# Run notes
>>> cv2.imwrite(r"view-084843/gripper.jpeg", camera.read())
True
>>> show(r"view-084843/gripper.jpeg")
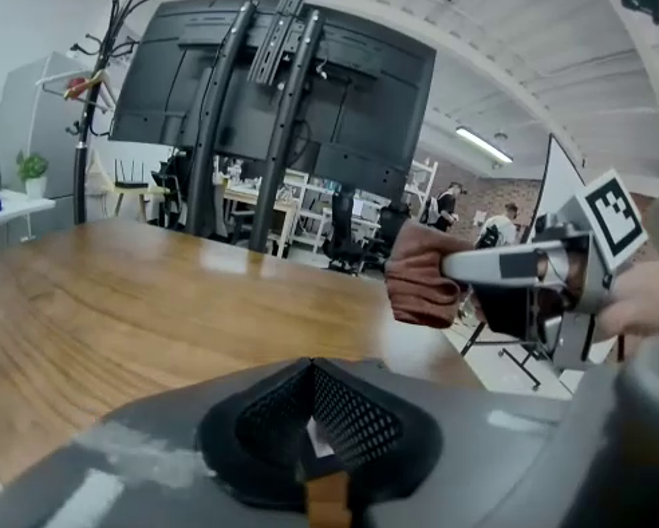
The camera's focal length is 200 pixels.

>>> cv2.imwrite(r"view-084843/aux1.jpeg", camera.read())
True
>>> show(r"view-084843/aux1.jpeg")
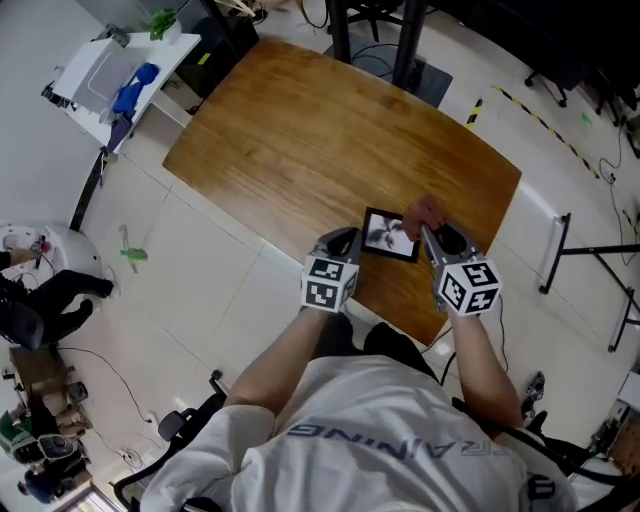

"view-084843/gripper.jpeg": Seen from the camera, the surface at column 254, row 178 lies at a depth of 2395 mm.
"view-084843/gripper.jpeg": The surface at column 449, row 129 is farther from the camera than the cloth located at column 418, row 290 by 2598 mm.
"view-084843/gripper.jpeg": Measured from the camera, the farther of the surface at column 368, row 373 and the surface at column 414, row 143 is the surface at column 414, row 143.
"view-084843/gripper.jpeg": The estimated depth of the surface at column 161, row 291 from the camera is 253 mm.
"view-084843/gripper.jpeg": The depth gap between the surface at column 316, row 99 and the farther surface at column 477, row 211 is 3138 mm.
